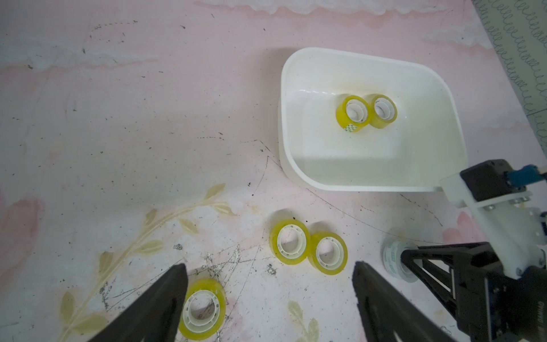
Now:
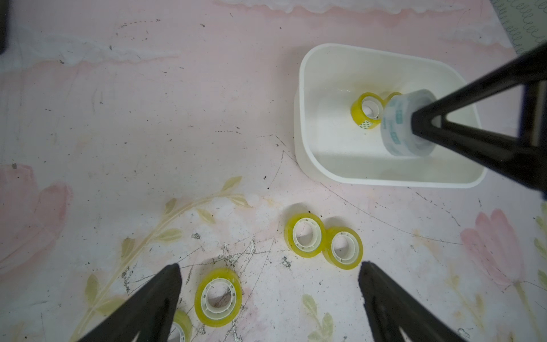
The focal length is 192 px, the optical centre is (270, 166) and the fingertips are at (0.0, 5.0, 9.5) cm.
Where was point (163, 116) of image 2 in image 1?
[142, 123]
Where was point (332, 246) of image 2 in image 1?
[317, 252]
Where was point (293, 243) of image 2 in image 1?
[277, 250]
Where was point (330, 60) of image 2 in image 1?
[313, 64]
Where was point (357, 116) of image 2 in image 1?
[342, 120]
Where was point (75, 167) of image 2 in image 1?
[47, 179]
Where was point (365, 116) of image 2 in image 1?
[350, 120]
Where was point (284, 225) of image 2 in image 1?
[269, 232]
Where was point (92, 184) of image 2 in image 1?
[66, 197]
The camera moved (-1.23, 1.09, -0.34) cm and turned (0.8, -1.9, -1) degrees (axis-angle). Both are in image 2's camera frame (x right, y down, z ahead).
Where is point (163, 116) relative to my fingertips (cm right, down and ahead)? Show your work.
Match in image 1: (142, 123)
Lens distortion: small
With the camera's turn undone = (142, 123) rotated by (-0.8, 1.9, 1) degrees = (152, 125)
Shift in x = 152 - 163 = -11 px
Pixels from centre = 152 - 270 = -118 px
Depth = (focal length · move right - pixels from centre · move ahead) / shift = (192 · (-1.23) - (-118) · (-0.34)) / (-11) = (-236.16 - 40.12) / (-11) = -276.28 / (-11) = 25.1 cm
Right of the camera ≈ -13.9 cm
Down from the camera ≈ -6.1 cm
From the fingertips = (right, down, depth) - fingertips = (-13.9, -6.1, 25.1) - (0.0, 5.0, 9.5) = (-13.9, -11.1, 15.6) cm
Would closing now pinch that exact spot? no
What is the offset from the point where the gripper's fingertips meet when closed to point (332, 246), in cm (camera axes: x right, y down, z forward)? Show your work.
Match in image 1: (317, 252)
Lens distortion: small
With the camera's turn undone = (317, 252) rotated by (-0.8, 1.9, 1) degrees = (323, 257)
Shift in y = 257 - 246 = 11 px
Pixels from centre = 257 - 166 = 91 px
Depth = (focal length · move down - pixels from centre · move ahead) / shift = (192 · 1.09 - 91 · (-0.34)) / 11 = (209.28 - (-30.94)) / 11 = 240.22 / 11 = 21.8 cm
Right of the camera ≈ 7.0 cm
Down from the camera ≈ 8.5 cm
From the fingertips = (right, down, depth) - fingertips = (7.0, 8.5, 21.8) - (0.0, 5.0, 9.5) = (7.0, 3.5, 12.3) cm
Would closing now pinch that exact spot? no
